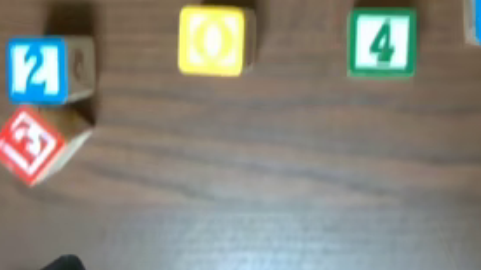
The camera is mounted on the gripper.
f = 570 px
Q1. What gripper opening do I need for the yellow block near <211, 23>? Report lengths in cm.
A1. 3.1

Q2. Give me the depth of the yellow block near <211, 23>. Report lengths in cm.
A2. 26.0

